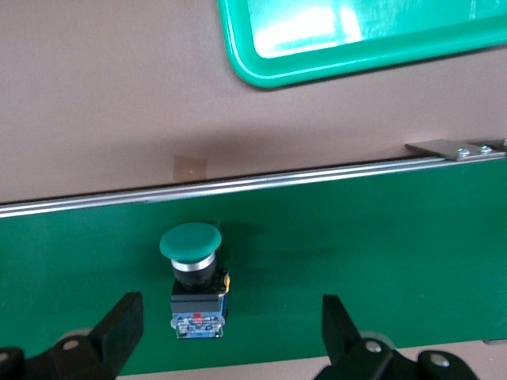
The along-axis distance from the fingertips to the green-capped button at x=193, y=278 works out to 2.7 centimeters.
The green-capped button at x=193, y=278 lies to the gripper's left.
